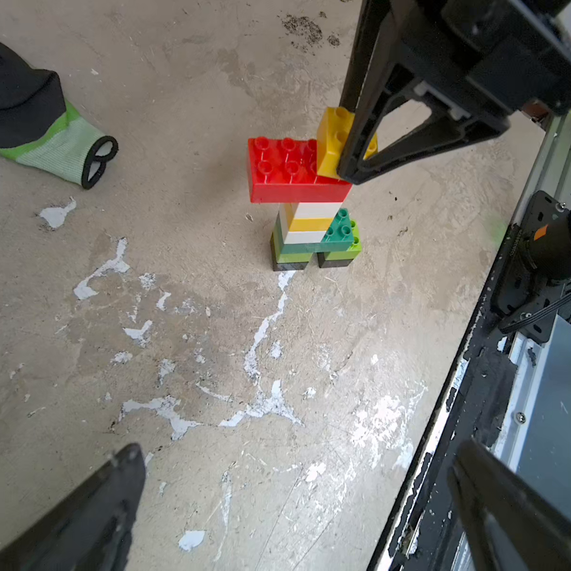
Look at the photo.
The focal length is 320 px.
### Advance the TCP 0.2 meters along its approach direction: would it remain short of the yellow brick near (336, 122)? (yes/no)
No.

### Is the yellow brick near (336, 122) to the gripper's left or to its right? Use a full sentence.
With respect to the fingers, the yellow brick near (336, 122) is located on the right.

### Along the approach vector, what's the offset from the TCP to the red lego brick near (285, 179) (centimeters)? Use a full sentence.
Measured along the approach axis, the fingertips are short of the red lego brick near (285, 179) by 13.5 centimeters.

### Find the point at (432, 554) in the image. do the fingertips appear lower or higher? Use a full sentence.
In the image, the fingertips appear higher than the point at (432, 554).

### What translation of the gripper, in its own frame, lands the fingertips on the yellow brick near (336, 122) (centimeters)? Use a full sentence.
Using the gripper's own axes, the move from the fingertips to the yellow brick near (336, 122) is 1.7 centimeters to the right, 8.1 centimeters up and 13.7 centimeters forward.

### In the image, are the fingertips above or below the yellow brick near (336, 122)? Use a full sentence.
In the image, the fingertips are below the yellow brick near (336, 122).

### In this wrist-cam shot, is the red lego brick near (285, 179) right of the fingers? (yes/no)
No.

